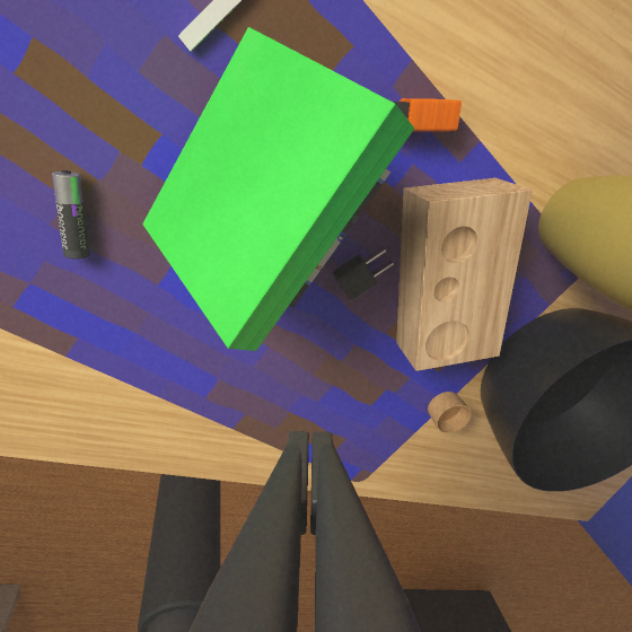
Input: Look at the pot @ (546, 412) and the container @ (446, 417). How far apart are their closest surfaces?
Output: 1.4 cm
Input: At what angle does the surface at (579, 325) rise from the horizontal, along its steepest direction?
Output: 78 degrees
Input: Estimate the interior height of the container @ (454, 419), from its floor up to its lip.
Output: 1.5 cm
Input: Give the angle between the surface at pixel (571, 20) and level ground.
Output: 0 degrees
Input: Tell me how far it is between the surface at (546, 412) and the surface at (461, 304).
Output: 23.1 cm
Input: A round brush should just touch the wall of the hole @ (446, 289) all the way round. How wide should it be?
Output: 1.9 cm
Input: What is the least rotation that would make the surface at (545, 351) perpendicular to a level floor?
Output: 10 degrees
